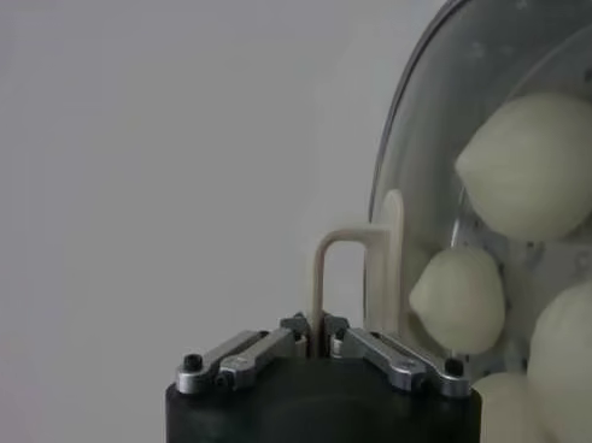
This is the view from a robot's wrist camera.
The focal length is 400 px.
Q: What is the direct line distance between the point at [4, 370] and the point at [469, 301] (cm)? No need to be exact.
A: 58 cm
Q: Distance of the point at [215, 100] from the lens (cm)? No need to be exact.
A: 49 cm
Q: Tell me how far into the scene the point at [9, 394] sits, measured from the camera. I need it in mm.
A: 518 mm
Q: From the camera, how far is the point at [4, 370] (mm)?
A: 515 mm
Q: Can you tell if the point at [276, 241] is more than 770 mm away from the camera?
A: nope
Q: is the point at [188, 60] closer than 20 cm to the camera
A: nope
